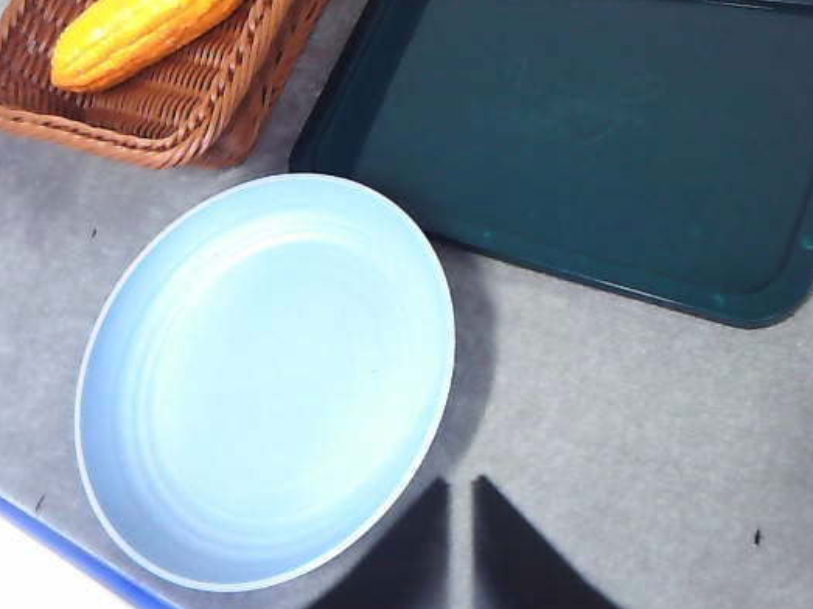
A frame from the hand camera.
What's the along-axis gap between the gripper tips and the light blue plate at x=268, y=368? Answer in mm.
217 millimeters
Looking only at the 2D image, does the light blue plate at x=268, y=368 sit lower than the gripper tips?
No
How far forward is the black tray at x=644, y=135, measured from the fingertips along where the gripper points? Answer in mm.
229 millimeters
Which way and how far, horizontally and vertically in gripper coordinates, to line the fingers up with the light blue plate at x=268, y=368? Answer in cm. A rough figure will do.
Left by 10 centimeters / down by 7 centimeters
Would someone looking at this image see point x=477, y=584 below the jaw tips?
Yes
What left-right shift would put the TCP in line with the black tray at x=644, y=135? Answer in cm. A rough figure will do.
Right by 9 centimeters
